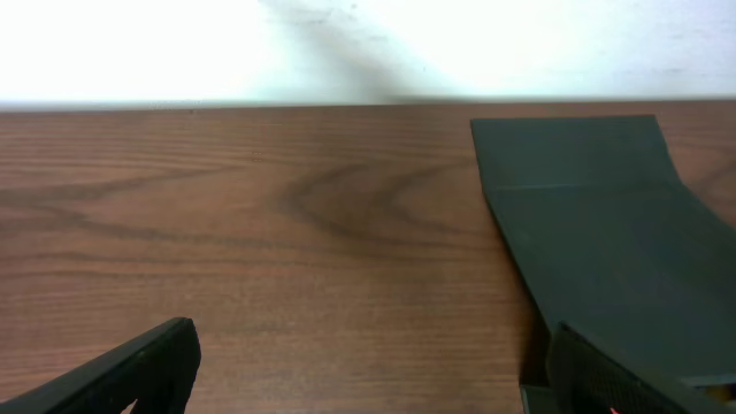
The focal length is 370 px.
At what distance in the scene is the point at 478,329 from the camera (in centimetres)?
30.3

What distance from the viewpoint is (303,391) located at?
0.914ft

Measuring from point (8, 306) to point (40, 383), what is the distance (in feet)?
0.220

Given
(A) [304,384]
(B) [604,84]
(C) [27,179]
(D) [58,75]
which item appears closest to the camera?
(A) [304,384]

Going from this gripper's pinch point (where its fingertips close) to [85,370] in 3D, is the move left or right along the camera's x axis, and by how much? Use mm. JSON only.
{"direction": "left", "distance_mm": 49}

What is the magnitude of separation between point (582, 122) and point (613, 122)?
34mm

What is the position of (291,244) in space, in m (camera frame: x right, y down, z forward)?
(-0.068, 0.031, 0.317)

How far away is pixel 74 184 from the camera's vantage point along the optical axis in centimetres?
32.3

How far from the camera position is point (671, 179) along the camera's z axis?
1.193ft

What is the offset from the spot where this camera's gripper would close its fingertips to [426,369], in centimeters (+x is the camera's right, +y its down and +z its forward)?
(4.4, 9.2, 19.4)

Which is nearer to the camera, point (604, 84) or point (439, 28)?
point (439, 28)

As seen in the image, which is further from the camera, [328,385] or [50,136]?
[50,136]

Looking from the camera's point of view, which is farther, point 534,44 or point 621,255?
point 534,44

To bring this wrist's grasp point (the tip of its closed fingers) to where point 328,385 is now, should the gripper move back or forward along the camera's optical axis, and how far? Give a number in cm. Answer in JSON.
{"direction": "forward", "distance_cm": 18.6}

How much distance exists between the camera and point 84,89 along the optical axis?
359mm

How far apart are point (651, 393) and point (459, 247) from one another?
26.6 cm

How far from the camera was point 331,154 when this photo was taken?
1.148 feet

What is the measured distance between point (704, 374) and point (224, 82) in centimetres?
44.0

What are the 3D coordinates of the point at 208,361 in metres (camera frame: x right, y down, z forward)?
(-0.123, 0.117, 0.281)

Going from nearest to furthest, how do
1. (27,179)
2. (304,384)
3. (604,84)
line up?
(304,384)
(27,179)
(604,84)

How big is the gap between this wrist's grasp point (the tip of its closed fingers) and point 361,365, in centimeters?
21.2

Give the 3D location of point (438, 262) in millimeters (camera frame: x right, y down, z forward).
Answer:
(58, 47, 320)

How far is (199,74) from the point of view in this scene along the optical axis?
362mm

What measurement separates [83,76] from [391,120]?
298mm

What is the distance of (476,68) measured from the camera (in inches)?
14.86

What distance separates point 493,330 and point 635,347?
0.318 feet

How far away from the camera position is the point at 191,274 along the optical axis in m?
0.303
